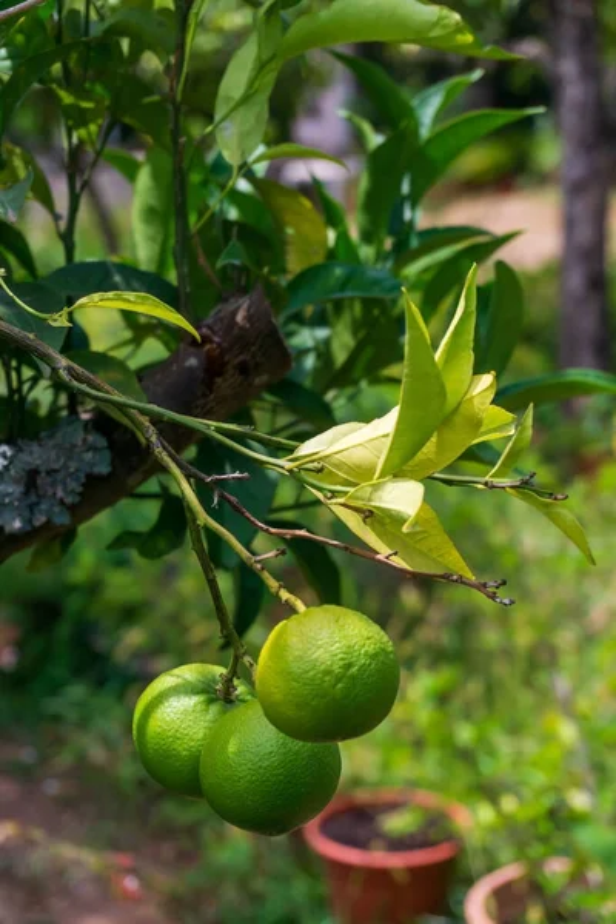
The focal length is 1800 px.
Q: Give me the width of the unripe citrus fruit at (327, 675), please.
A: 6.4 cm
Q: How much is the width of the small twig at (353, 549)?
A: 0.3 cm
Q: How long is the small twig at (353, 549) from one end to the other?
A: 17.0 cm
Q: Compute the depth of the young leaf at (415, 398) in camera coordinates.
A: 84.6 cm
